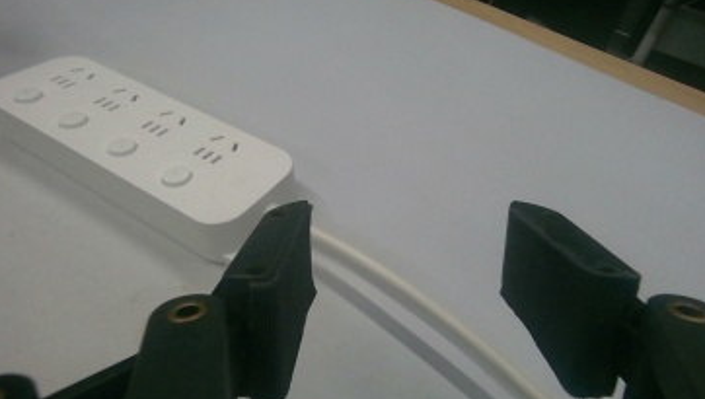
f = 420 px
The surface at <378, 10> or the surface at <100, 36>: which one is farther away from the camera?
The surface at <378, 10>

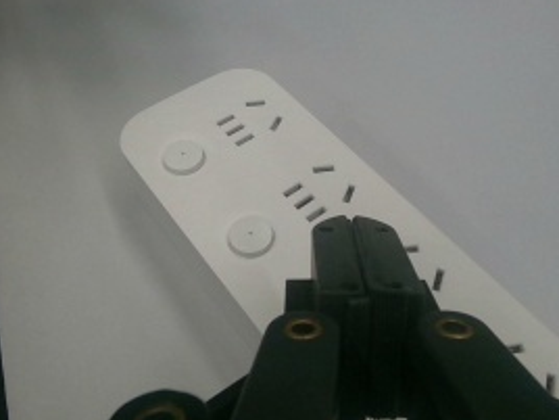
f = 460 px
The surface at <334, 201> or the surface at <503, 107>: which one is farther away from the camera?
The surface at <503, 107>

